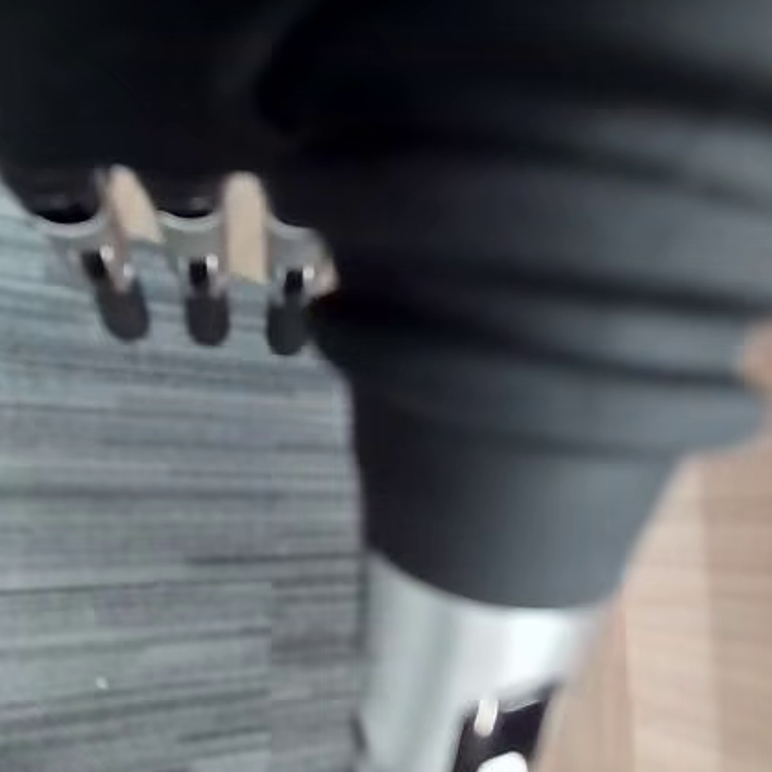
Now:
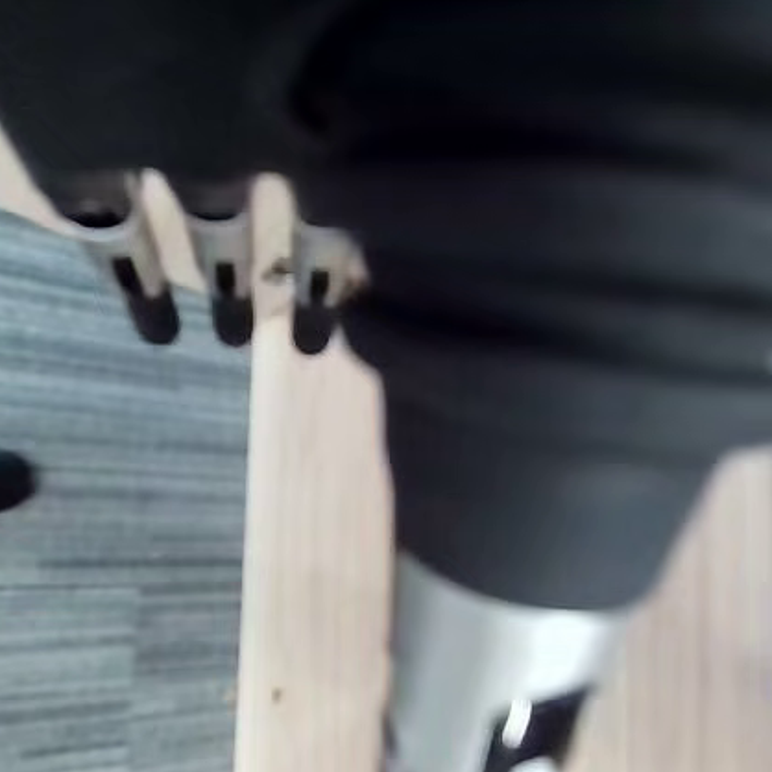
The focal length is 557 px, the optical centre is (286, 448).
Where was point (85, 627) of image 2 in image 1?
[227, 619]
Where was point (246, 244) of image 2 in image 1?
moved
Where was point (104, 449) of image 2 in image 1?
[234, 453]
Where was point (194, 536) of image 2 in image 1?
[316, 532]
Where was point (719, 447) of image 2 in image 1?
on the gripper
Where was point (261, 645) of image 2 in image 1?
hidden
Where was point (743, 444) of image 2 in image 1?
on the gripper
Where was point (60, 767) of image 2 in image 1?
[212, 751]
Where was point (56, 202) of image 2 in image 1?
on the gripper
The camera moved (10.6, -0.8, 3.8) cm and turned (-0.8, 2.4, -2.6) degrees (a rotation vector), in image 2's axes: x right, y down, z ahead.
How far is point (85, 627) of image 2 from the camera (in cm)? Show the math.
In image 1: (227, 619)
Lens distortion: small
With the camera's turn undone = (227, 619) rotated by (0.8, -2.4, 2.6) degrees = (196, 608)
Shift in x = 196 - 85 = 111 px
Pixels from centre = 196 - 286 = -90 px
Depth = (focal length * move right - pixels from centre * move ahead) / shift = (557 * 10.6 - (-90) * 3.8) / 111 = (5904.2 - (-342)) / 111 = 6246.2 / 111 = 56.3 cm
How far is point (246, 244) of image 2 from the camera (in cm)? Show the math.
In image 1: it moved, so can't triangulate
Depth ~ 12.8 cm
